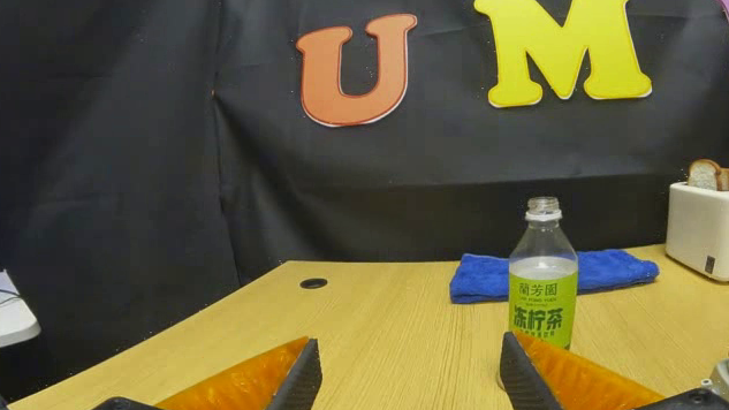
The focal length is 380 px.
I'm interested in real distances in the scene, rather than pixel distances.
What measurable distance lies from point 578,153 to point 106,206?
0.994 m

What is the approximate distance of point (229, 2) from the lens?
87.5 centimetres

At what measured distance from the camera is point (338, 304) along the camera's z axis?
56.2cm

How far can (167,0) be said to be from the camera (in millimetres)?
760

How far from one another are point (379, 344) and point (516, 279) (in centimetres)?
21.6

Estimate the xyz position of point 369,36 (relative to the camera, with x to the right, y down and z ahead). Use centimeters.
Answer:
(0.2, -42.2, 73.6)

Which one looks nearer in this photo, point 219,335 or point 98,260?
point 219,335

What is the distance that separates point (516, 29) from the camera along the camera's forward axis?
24.41 inches

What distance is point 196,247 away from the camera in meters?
0.838

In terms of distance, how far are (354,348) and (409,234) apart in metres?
0.376

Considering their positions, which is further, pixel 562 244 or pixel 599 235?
pixel 599 235

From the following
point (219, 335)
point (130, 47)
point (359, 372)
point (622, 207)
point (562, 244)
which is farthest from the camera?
point (130, 47)

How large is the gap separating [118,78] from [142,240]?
0.433m

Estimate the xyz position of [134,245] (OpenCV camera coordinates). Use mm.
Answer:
(-530, 109, 720)

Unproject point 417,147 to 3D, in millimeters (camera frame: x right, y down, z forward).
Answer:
(104, -129, 719)

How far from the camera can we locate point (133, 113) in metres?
0.724

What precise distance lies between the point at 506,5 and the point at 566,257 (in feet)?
2.111

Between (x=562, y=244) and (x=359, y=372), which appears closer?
(x=562, y=244)

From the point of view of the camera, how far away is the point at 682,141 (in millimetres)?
520

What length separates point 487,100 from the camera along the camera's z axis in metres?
0.664

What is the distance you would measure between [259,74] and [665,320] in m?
0.974

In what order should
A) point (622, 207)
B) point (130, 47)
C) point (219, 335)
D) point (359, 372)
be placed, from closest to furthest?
point (359, 372) < point (219, 335) < point (622, 207) < point (130, 47)

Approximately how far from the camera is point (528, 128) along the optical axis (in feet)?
2.102
